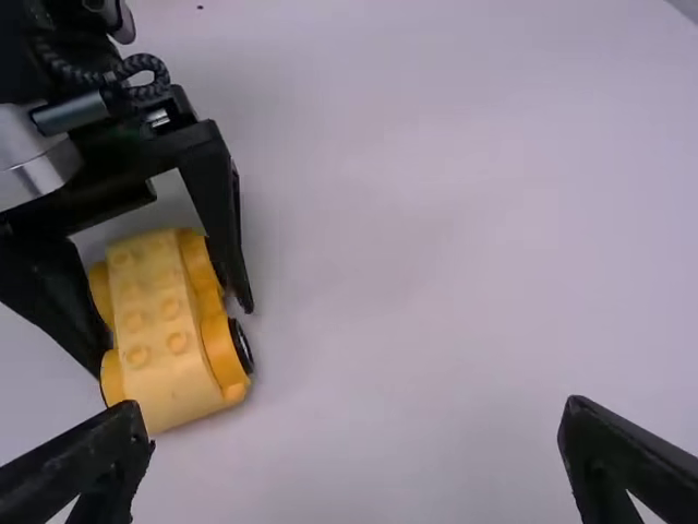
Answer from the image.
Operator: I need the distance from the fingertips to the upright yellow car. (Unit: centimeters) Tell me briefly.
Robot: Around 11.3cm, I'd say.
